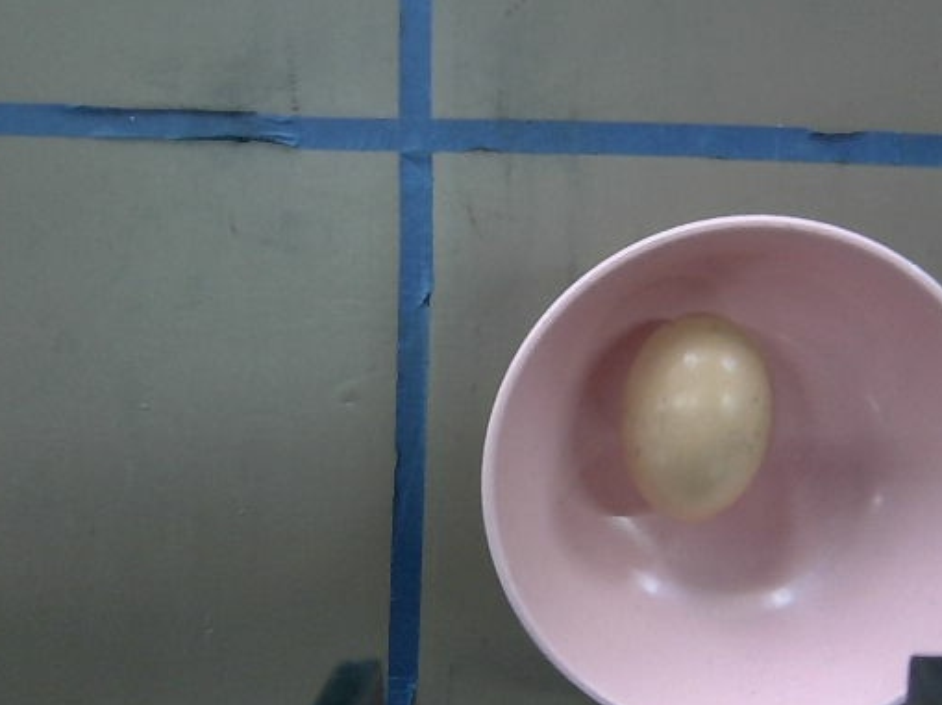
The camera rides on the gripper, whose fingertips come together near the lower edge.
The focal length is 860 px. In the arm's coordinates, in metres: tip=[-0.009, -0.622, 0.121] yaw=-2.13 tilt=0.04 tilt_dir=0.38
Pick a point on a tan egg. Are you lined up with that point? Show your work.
Tan egg: pixel (698, 415)
Going straight down, the gripper lands at: (624, 530)
Gap right in the picture ≈ 0.019 m
Gap up in the picture ≈ 0.039 m
Picture right, in the arm's axes = (cos(yaw), sin(yaw)) = (cos(-2.13), sin(-2.13)) = (-0.531, -0.848)
Picture up, in the arm's axes = (-sin(yaw), cos(yaw)) = (0.848, -0.531)
Move = gap right × picture right + gap up × picture up = 0.019 × (-0.531, -0.848) + 0.039 × (0.848, -0.531) = (0.023, -0.037) m
Goal = tip + move = (-0.009, -0.622) + (0.023, -0.037) = (0.014, -0.659) m
Distance to move = √(0.023² + (-0.037)²) = 0.044 m
Lined up (within 0.02 m)? 0.044 ≥ 0.02, so no
